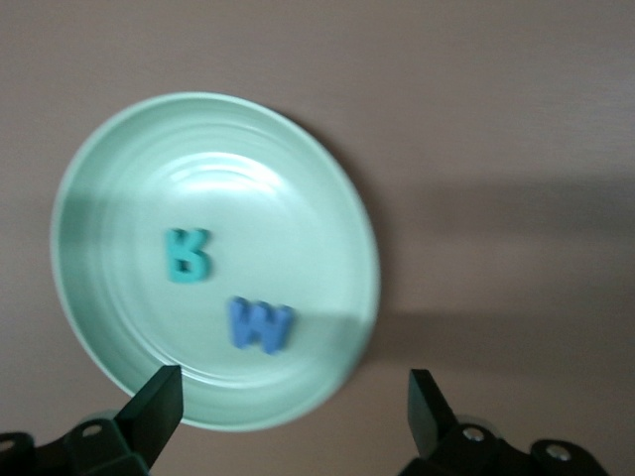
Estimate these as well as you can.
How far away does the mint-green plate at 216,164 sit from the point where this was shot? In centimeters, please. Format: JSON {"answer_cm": 22.7}
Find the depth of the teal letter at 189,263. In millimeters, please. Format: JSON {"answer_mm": 242}
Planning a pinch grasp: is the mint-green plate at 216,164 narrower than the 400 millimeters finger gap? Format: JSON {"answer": true}
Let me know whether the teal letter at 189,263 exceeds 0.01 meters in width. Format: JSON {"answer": true}
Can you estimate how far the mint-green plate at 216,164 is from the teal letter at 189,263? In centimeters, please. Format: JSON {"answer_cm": 6.5}
